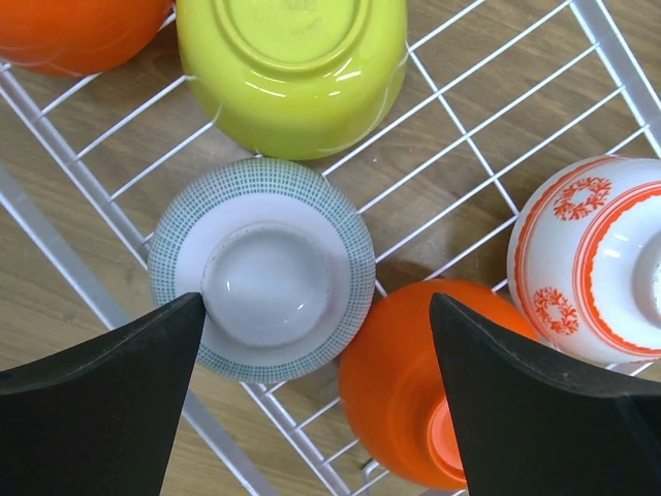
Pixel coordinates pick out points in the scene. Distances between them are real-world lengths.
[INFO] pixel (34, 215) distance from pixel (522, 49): 32.1 cm.
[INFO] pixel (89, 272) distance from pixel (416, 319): 20.4 cm.
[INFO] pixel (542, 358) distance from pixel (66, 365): 10.0 cm.
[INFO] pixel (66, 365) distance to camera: 8.4 cm.
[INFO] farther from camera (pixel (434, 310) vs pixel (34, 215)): Pixel (34, 215).
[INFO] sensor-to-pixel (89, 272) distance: 25.3 cm.
